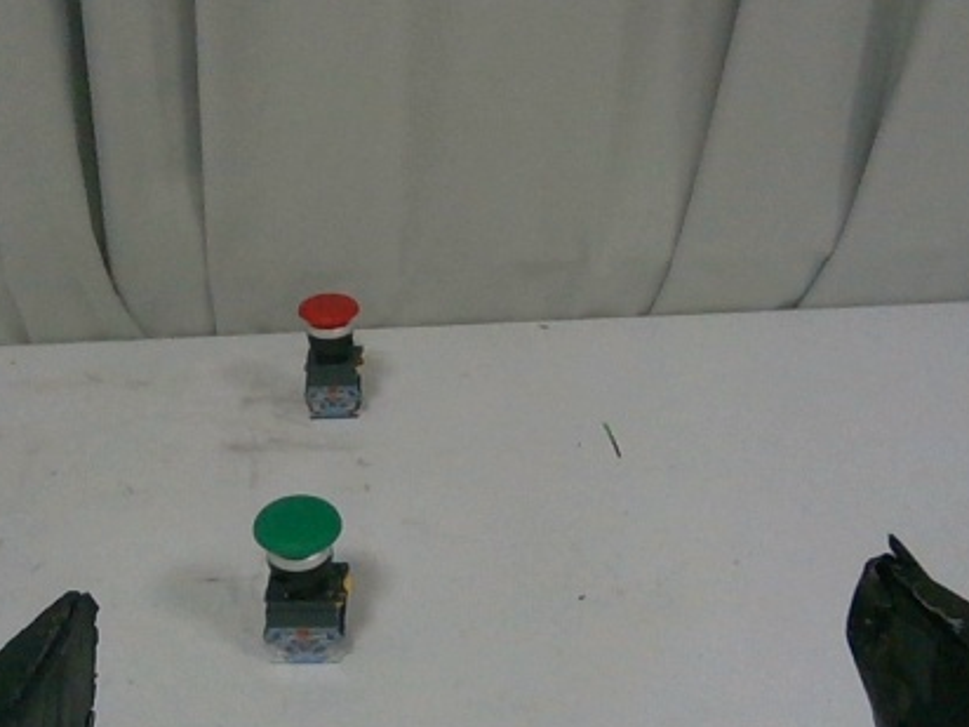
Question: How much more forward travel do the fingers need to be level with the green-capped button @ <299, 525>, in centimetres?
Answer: 24.1

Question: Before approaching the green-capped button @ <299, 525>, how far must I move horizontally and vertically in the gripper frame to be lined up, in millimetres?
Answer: 37 left, then 183 down

